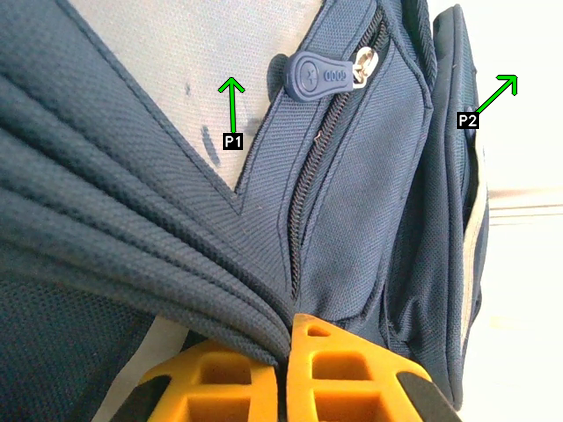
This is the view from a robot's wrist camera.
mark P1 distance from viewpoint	10 cm
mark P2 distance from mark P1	59 cm
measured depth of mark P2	52 cm
